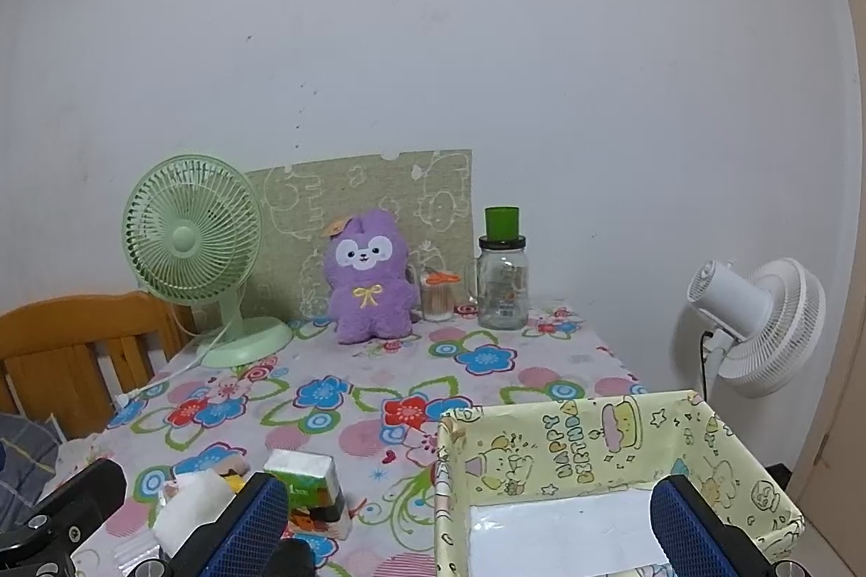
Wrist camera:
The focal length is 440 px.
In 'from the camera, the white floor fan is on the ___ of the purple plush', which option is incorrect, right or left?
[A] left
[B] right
A
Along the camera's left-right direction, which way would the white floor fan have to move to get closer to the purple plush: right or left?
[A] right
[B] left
B
